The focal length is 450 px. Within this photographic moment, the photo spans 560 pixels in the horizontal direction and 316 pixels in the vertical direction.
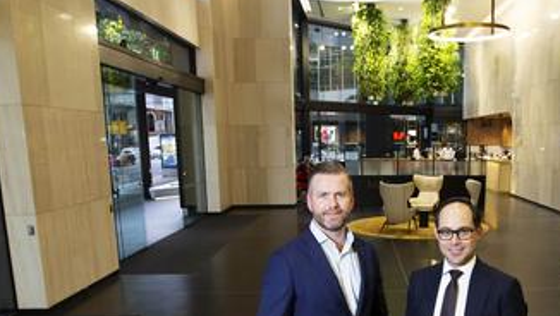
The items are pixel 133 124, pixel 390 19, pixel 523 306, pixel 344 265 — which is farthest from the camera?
pixel 390 19

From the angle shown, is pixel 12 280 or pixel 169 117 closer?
pixel 12 280

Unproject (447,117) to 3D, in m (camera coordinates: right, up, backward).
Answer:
(8.18, 1.98, -20.99)

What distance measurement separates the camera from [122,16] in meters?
8.27

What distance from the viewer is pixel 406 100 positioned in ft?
54.1

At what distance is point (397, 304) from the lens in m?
4.92

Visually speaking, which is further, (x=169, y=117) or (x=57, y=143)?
(x=169, y=117)

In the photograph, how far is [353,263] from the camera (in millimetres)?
1817

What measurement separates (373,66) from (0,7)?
12.6 m

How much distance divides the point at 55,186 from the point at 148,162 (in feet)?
18.7

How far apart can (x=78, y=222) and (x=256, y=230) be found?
4124 millimetres

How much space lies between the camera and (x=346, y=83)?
2083 cm

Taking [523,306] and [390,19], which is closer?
[523,306]

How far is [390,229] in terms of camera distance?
908cm

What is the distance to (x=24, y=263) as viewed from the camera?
18.1ft

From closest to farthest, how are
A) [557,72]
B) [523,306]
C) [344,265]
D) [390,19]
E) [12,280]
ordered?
[523,306]
[344,265]
[12,280]
[557,72]
[390,19]

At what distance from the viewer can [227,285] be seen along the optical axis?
242 inches

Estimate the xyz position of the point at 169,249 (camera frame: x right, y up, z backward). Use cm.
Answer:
(-182, -162, -839)

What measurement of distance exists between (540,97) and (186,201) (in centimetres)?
965

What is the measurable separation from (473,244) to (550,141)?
11200mm

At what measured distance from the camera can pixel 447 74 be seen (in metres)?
15.2

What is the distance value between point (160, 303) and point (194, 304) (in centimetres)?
44

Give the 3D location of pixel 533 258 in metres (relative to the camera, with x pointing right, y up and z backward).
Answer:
(3.97, -1.57, -6.39)
